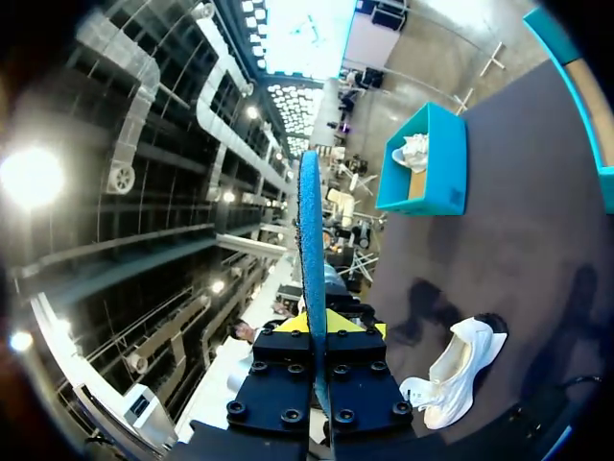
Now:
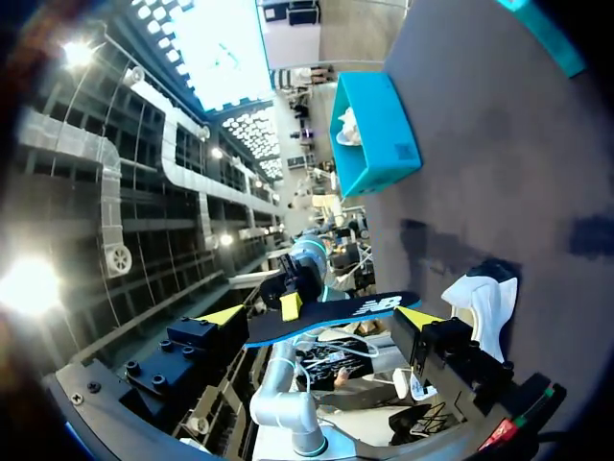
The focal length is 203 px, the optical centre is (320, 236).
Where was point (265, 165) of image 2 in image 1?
[291, 141]
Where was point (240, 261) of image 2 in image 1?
[233, 222]
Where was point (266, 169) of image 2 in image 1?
[291, 145]
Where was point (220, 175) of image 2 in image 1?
[246, 134]
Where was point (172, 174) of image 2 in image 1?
[202, 116]
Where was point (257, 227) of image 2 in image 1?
[262, 196]
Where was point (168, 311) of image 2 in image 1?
[148, 244]
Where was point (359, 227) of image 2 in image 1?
[361, 234]
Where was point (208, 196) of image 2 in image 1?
[228, 149]
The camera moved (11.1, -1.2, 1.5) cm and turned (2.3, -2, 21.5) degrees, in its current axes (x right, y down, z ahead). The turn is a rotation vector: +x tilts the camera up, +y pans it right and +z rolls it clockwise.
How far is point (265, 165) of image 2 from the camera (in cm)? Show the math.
Match in image 1: (291, 141)
Lens distortion: too large to triangulate
Depth ≈ 728.5 cm
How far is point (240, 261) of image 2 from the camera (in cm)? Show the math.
Match in image 1: (233, 222)
Lens distortion: small
Without the rotation = (233, 222) rotated by (-2.3, 2, -21.5) degrees = (243, 261)
Parallax in x = 243 - 240 = 3 px, too small to triangulate
Depth ≈ 718.1 cm
